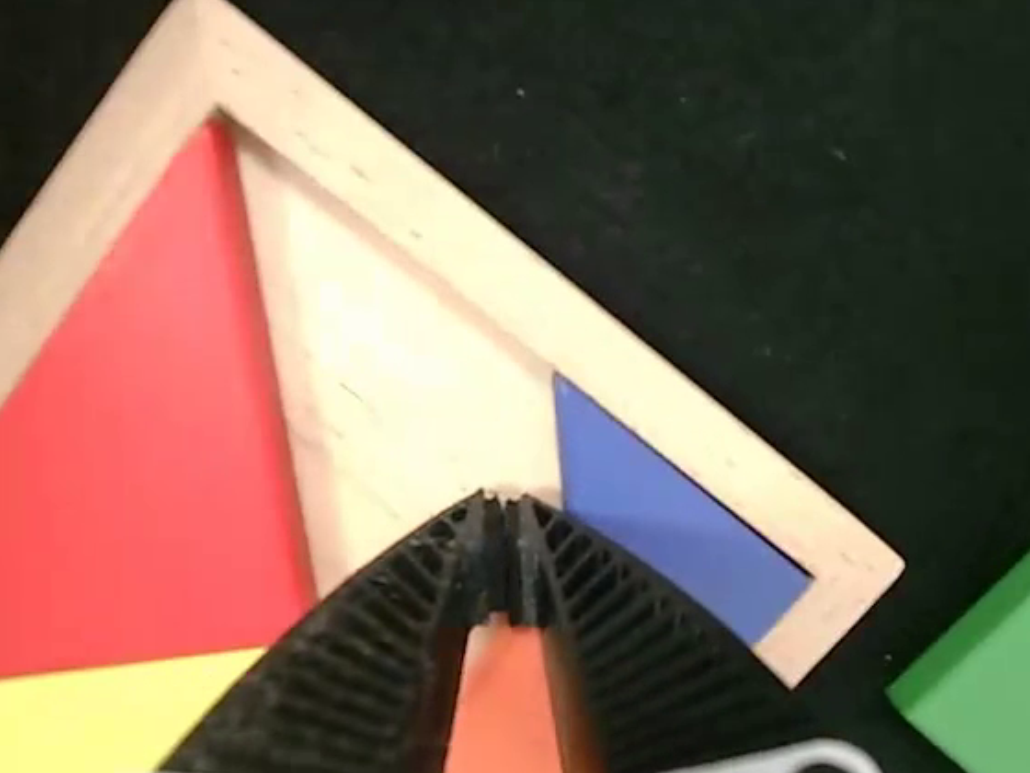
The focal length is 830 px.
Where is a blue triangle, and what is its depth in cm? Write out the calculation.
Location: (618, 484)
Opposite edges: (558, 437), (778, 615)
Apparent size = √((778 - 558)² + (615 - 437)²) = 283 px
Physical size ≈ 4.4 cm
Distance = focal length × physical size / apparent size = 830 × 4.4 / 283 = 12.9 cm
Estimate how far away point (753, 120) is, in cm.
11.3
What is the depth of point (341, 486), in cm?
12.1
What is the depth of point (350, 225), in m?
0.111
